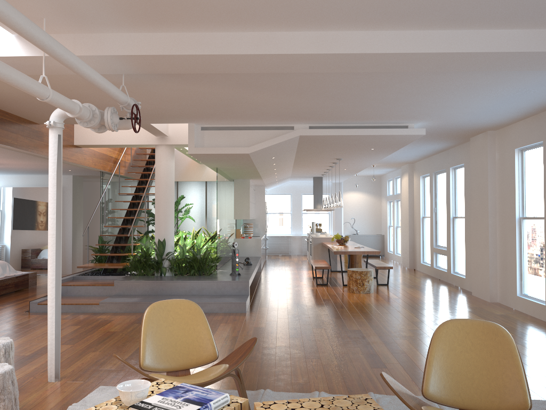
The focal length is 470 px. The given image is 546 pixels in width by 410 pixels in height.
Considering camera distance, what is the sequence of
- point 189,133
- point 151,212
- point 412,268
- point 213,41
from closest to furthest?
point 213,41 → point 189,133 → point 151,212 → point 412,268

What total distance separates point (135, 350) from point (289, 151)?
4463 millimetres

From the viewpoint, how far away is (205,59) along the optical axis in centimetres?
381

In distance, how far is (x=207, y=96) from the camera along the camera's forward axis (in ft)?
17.4

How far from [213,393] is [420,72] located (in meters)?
3.52

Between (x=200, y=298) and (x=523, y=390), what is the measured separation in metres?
5.11

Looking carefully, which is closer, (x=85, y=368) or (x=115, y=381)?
(x=115, y=381)

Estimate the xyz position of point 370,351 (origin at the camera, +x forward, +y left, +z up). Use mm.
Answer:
(4786, -990, -1476)

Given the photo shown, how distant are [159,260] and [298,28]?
5.21 metres

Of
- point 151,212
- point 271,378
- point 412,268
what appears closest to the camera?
point 271,378

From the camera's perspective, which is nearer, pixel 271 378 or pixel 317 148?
pixel 271 378

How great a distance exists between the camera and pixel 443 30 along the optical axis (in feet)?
12.0

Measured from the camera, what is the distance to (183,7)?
128 inches

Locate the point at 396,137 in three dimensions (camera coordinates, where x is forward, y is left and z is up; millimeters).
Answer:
(7010, -1838, 1000)

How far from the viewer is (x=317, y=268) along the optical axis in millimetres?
9158

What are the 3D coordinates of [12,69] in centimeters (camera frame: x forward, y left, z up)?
(293, 162, 84)

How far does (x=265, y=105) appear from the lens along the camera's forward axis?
577 centimetres

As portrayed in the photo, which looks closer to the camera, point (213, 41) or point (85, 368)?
point (213, 41)

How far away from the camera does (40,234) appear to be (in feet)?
36.5

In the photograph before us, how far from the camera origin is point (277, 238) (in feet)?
54.8

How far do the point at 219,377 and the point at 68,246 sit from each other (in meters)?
9.45

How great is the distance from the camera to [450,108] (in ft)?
19.5

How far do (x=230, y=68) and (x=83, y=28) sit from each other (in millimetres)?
1178
